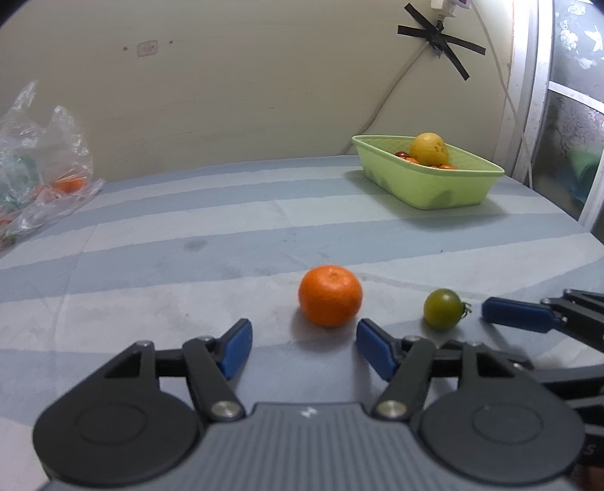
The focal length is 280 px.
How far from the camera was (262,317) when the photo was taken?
0.17 metres

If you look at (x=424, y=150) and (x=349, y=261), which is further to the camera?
(x=424, y=150)

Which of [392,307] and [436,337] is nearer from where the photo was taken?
[436,337]

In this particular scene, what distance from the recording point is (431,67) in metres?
0.41

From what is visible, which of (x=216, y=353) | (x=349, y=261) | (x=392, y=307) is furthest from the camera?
(x=349, y=261)

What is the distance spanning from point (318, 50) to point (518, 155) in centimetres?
54.9

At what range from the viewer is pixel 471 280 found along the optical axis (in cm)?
20.4

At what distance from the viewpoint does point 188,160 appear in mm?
421

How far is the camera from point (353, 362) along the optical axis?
0.15m

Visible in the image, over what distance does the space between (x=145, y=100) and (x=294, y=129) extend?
257 millimetres

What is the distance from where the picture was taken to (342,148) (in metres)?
0.48

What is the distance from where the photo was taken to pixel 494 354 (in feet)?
0.25

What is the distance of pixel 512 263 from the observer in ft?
0.73

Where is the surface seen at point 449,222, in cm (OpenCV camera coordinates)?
(15.4, -4.0, 27.7)

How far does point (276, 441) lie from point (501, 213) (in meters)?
0.38

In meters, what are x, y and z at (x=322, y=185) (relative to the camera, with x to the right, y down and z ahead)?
(0.018, -0.092, 0.344)

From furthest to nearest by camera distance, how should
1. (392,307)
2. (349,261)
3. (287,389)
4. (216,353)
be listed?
(349,261)
(392,307)
(287,389)
(216,353)

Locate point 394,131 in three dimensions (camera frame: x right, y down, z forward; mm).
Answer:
(166, -247, 484)

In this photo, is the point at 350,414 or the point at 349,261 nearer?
the point at 350,414

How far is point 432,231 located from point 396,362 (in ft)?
0.64

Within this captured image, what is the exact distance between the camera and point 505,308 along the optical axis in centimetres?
14.6

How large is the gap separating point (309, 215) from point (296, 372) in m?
0.17

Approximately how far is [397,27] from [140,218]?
506 mm
